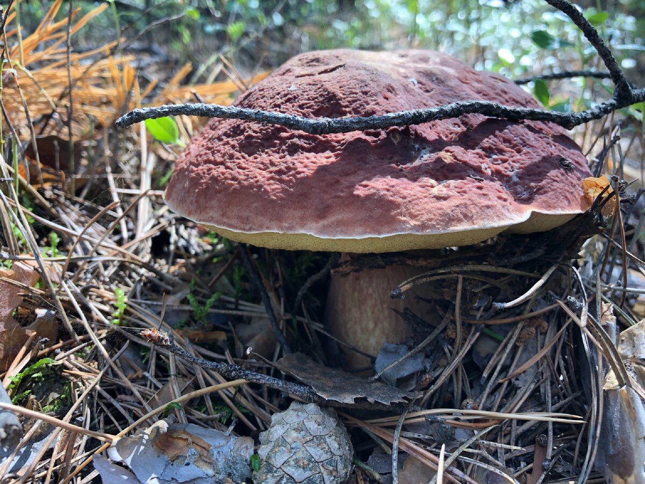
the dark branch near [273, 382] longest dimension: 8 cm
camera depth of the dead leaf fragment near [338, 381]: 19 cm
the dead leaf fragment near [338, 381] span: 5 cm
